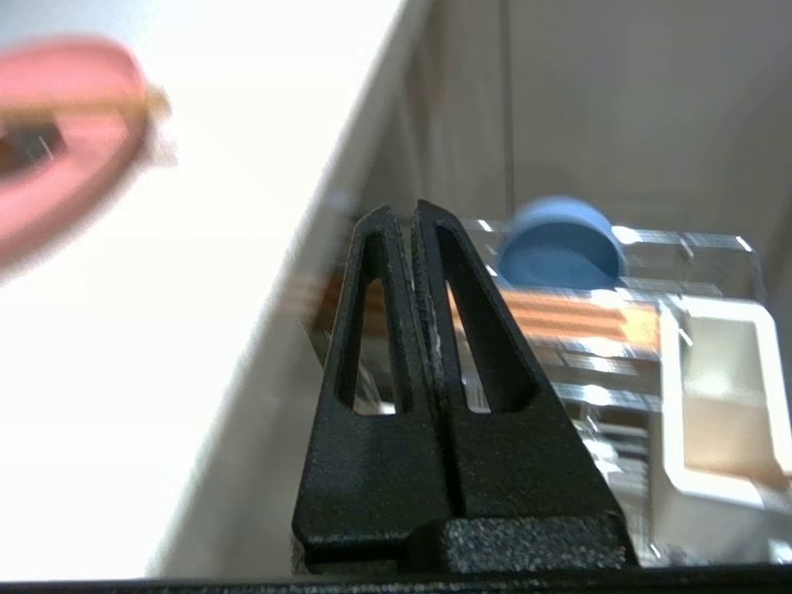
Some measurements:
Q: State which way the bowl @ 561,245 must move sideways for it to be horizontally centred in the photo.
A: Left.
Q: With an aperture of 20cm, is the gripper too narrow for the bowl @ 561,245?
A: Nope.
